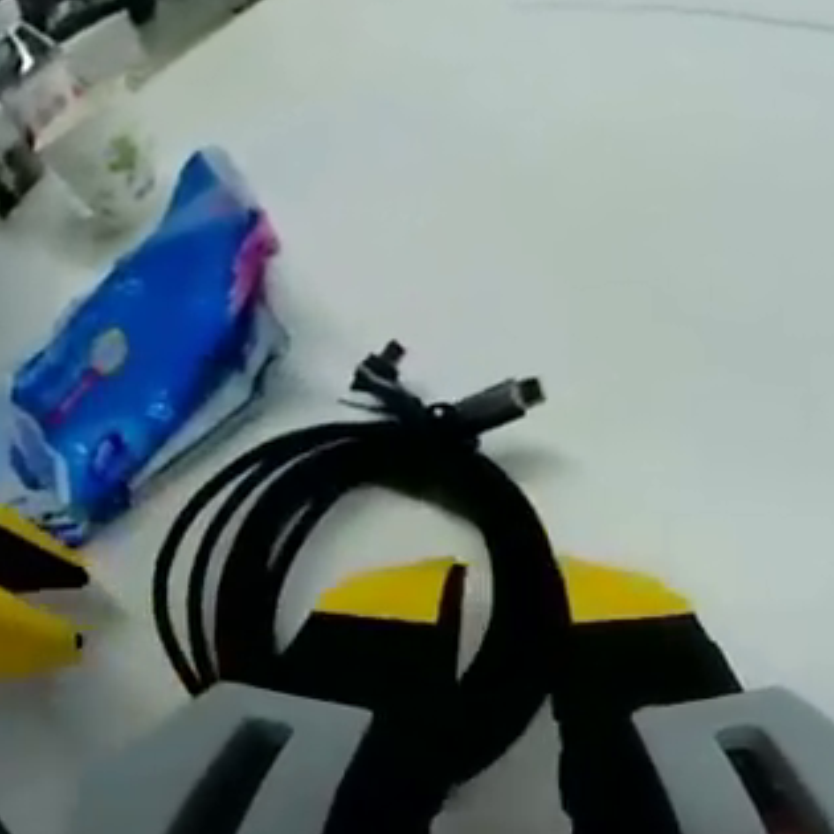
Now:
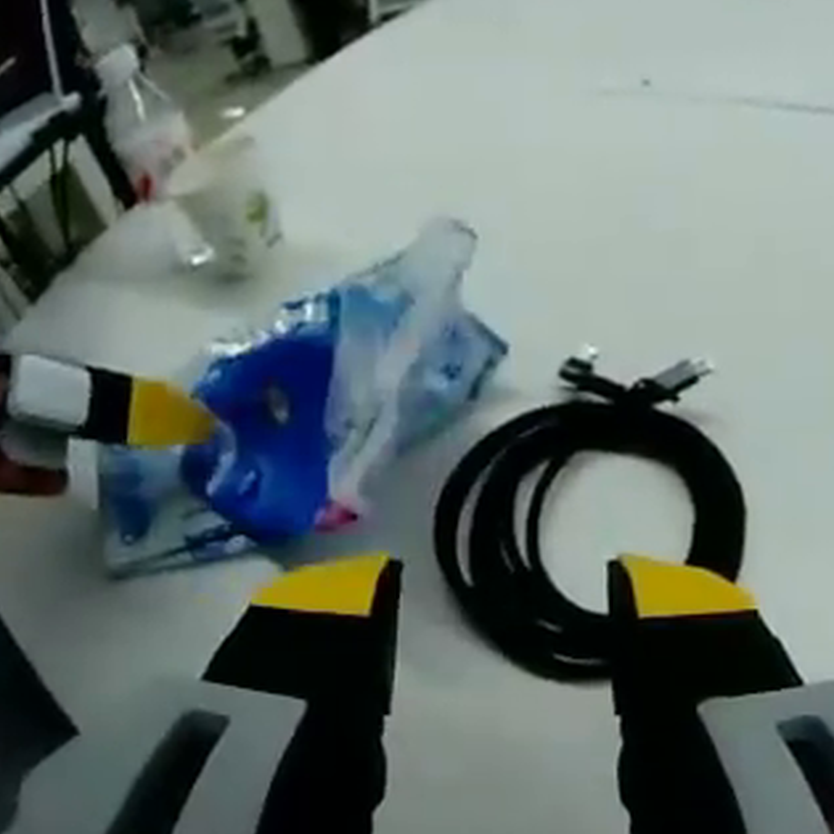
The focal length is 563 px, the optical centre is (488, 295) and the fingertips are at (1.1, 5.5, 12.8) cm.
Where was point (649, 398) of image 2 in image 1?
[456, 427]
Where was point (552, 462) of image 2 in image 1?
[315, 502]
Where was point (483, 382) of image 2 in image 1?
[266, 380]
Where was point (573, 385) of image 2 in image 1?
[366, 396]
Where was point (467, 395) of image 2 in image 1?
[249, 395]
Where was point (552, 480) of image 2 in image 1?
[314, 523]
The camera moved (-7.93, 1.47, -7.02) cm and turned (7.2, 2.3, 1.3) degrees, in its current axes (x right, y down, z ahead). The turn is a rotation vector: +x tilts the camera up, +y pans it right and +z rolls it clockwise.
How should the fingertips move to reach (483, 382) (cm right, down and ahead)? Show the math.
Match in image 1: (266, 380)
Lens distortion: small
Without the rotation = (266, 380) rotated by (-7.2, -2.3, -1.3) degrees = (236, 462)
Shift in x = 236 - 483 = -247 px
Pixels from centre = 236 - 488 = -252 px
Depth = (focal length × move right - pixels from centre × move ahead) / shift = (563 × (-7.93) - (-252) × (-7.02)) / (-247) = (-4464.59 - 1769.04) / (-247) = -6233.63 / (-247) = 25.2 cm
Right of the camera = (x - centre x) × depth / focal length = (483 - 488) × 25.2 / 563 = -0.2 cm
Down from the camera = (y - centre y) × depth / focal length = (382 - 295) × 25.2 / 563 = 3.9 cm
Offset = (right, down, depth) - fingertips = (-0.2, 3.9, 25.2) - (1.1, 5.5, 12.8) = (-1.3, -1.6, 12.4) cm
Between the fingers? no
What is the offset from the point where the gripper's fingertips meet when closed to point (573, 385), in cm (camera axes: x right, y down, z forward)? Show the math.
Match in image 1: (366, 396)
Lens distortion: small
Without the rotation = (366, 396) rotated by (-7.2, -2.3, -1.3) degrees = (341, 476)
Shift in x = 341 - 573 = -232 px
Pixels from centre = 341 - 488 = -147 px
Depth = (focal length × move right - pixels from centre × move ahead) / shift = (563 × (-7.93) - (-147) × (-7.02)) / (-232) = (-4464.59 - 1031.94) / (-232) = -5496.53 / (-232) = 23.7 cm
Right of the camera = (x - centre x) × depth / focal length = (573 - 488) × 23.7 / 563 = 3.6 cm
Down from the camera = (y - centre y) × depth / focal length = (385 - 295) × 23.7 / 563 = 3.8 cm
Offset = (right, down, depth) - fingertips = (3.6, 3.8, 23.7) - (1.1, 5.5, 12.8) = (2.5, -1.7, 10.9) cm
Between the fingers? no
